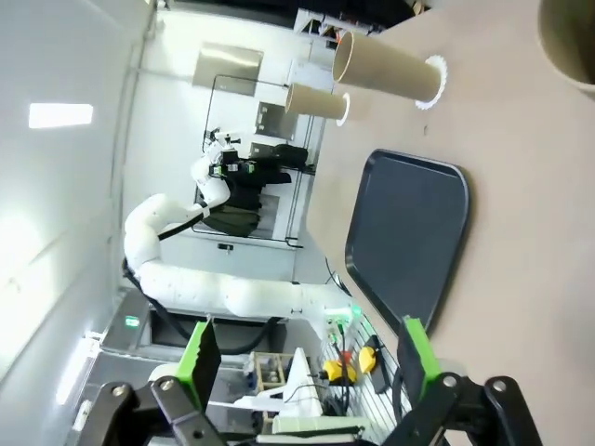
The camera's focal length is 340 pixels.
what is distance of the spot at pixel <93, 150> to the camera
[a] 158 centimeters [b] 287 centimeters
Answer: [b] 287 centimeters
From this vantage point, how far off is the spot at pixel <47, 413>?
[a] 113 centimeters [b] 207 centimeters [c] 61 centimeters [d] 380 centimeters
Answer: [b] 207 centimeters
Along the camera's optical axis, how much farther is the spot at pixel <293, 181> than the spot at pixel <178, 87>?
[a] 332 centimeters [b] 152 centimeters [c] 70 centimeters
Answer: [c] 70 centimeters
